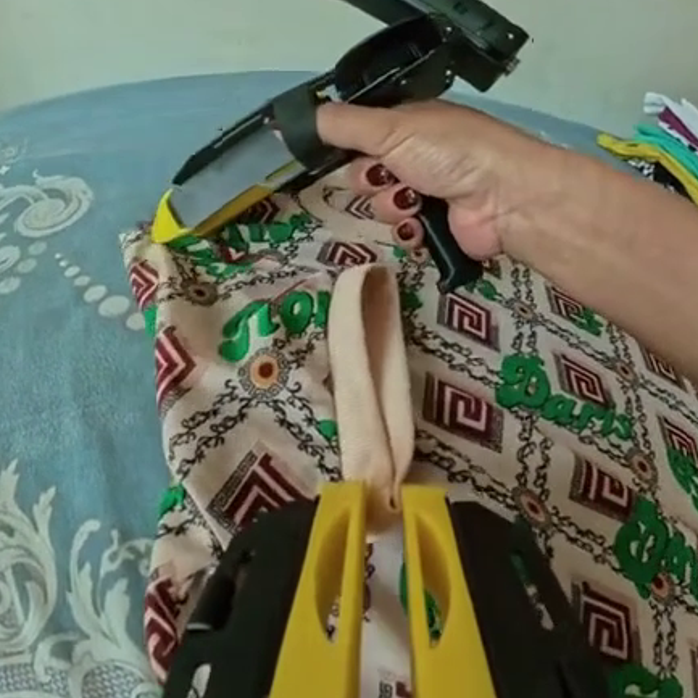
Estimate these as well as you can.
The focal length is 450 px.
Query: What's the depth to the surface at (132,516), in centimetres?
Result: Estimated at 20 centimetres.
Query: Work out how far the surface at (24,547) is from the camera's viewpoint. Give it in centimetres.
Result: 18 centimetres from the camera.
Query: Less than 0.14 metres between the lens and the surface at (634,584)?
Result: No.
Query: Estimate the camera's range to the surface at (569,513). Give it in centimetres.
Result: It's 23 centimetres away.
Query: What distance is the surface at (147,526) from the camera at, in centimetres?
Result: Approximately 20 centimetres.
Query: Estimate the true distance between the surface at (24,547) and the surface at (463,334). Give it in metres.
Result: Around 0.30 metres, point to point.
